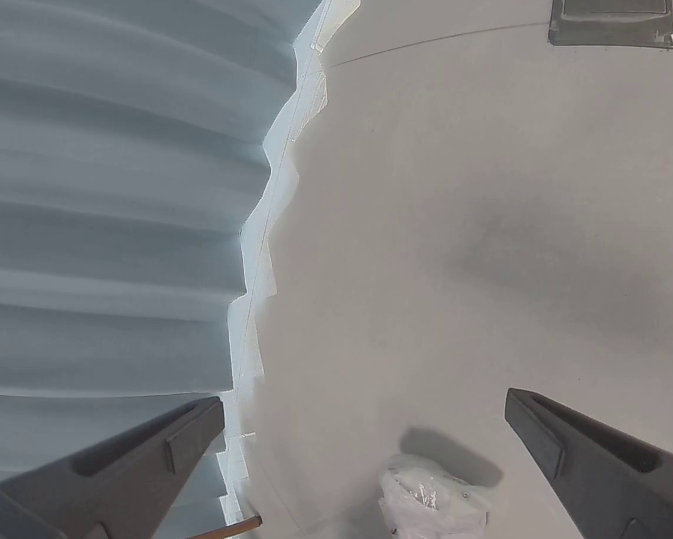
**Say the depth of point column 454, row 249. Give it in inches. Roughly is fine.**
~11 inches

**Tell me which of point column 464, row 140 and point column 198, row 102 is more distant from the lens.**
Point column 198, row 102

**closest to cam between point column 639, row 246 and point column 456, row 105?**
Point column 639, row 246

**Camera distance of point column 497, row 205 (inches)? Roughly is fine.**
~9 inches

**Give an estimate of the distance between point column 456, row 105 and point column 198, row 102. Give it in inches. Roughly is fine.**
~16 inches

